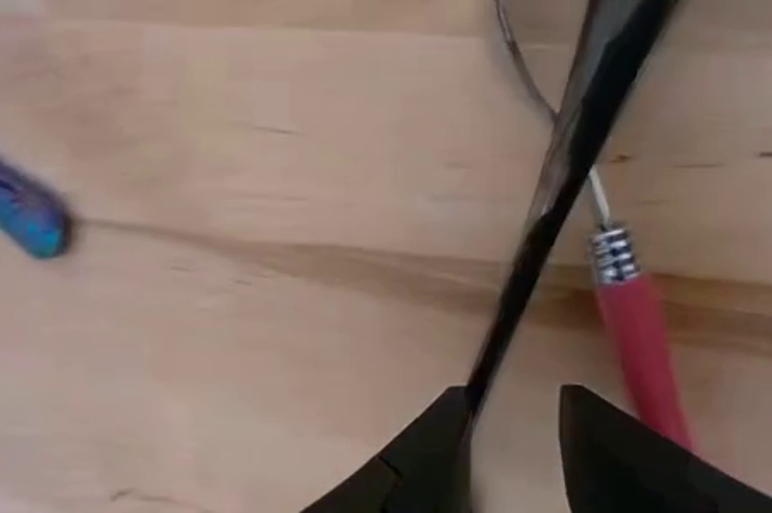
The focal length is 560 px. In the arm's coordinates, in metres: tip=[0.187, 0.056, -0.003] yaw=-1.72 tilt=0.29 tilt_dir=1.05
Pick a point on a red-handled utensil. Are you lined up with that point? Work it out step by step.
Red-handled utensil: at (641, 349)
Spot straight below the gripper: (531, 387)
Gap right in the image ≈ 0.022 m
Gap up in the image ≈ 0.011 m
Image right, in the arm's axes = (cos(yaw), sin(yaw)) = (cos(-1.72), sin(-1.72)) = (-0.149, -0.989)
Image up, in the arm's axes = (-sin(yaw), cos(yaw)) = (0.989, -0.149)
Move = gap right × image right + gap up × image up = 0.022 × (-0.149, -0.989) + 0.011 × (0.989, -0.149) = (0.008, -0.023) m
Target = tip + move = (0.187, 0.056) + (0.008, -0.023) = (0.195, 0.033) m
Distance to move = √(0.008² + (-0.023)²) = 0.024 m
Lined up (within 0.02 m)? 0.024 ≥ 0.02, so no
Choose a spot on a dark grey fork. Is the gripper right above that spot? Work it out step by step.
Dark grey fork: at (567, 139)
Spot straight below the gripper: (531, 387)
Gap right in the image ≈ 0.006 m
Gap up in the image ≈ 0.050 m
Image right, in the arm's axes = (cos(yaw), sin(yaw)) = (cos(-1.72), sin(-1.72)) = (-0.149, -0.989)
Image up, in the arm's axes = (-sin(yaw), cos(yaw)) = (0.989, -0.149)
Move = gap right × image right + gap up × image up = 0.006 × (-0.149, -0.989) + 0.050 × (0.989, -0.149) = (0.049, -0.013) m
Target = tip + move = (0.187, 0.056) + (0.049, -0.013) = (0.236, 0.043) m
Distance to move = √(0.049² + (-0.013)²) = 0.051 m
Lined up (within 0.02 m)? 0.051 ≥ 0.02, so no
